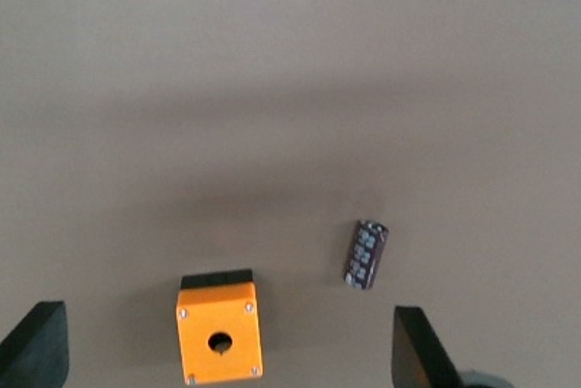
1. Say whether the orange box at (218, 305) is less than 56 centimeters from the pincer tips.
yes
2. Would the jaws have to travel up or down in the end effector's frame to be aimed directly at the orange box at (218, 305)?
down
